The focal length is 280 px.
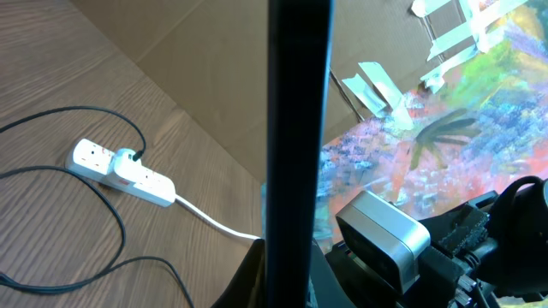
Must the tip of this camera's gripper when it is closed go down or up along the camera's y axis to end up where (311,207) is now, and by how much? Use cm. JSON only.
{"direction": "up", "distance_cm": 2.4}

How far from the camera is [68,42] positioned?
0.623 meters

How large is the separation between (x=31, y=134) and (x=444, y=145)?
1.245m

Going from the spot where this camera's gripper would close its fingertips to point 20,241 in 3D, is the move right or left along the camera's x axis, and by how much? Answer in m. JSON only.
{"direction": "left", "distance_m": 0.318}

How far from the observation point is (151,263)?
48.3 cm

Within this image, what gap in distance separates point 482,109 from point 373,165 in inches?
17.03

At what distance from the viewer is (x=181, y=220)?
1.985 feet

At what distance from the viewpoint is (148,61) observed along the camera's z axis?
2.681ft

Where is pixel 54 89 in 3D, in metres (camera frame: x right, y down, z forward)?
(-0.414, -0.123, 0.517)

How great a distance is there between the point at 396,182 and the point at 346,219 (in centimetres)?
113.8

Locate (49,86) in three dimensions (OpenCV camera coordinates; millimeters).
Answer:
(-419, -126, 512)

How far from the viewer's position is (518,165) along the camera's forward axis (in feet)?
3.760

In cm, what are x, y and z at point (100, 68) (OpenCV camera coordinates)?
(-42.0, -20.7, 66.6)

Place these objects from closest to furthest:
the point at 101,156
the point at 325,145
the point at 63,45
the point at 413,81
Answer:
the point at 101,156, the point at 63,45, the point at 413,81, the point at 325,145

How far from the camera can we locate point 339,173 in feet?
3.676

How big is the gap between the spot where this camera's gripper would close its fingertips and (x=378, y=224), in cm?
7.0

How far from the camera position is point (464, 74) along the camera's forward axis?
92.8 centimetres

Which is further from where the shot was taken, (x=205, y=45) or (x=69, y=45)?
(x=205, y=45)

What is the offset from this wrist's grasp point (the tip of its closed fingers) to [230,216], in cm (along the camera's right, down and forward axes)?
(-12.2, 14.0, 68.1)

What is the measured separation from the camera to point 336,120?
97.4 cm

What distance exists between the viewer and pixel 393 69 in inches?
35.33

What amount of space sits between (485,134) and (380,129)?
1.409 feet

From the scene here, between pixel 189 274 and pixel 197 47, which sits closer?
pixel 189 274

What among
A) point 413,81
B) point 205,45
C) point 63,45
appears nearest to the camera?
point 63,45

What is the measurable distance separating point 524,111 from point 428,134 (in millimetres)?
342

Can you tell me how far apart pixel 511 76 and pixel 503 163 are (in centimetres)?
39.6
